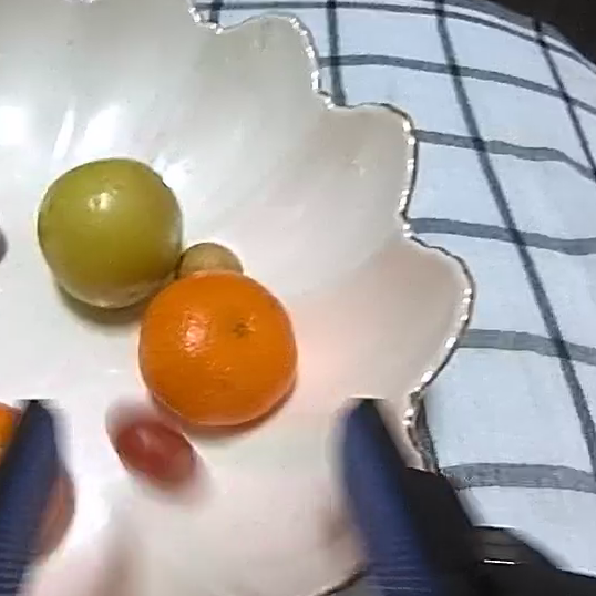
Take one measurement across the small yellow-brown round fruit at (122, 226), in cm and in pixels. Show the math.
Physical span ≈ 4.6 cm
Opposite edges: (47, 264), (176, 200)
Apparent span = √((176 − 47)² + (264 − 200)²) = 144 px
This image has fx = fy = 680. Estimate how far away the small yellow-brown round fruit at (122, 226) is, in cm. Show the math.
Depth = focal length × physical span ÷ apparent span = 680 × 4.6 ÷ 144 = 21.7 cm
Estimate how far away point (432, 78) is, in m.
0.327
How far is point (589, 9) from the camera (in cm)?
69.9
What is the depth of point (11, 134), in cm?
28.4
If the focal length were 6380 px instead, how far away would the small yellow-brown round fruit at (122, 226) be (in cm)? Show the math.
Depth = focal length × physical span ÷ apparent span = 6380 × 4.6 ÷ 144 = 203.8 cm
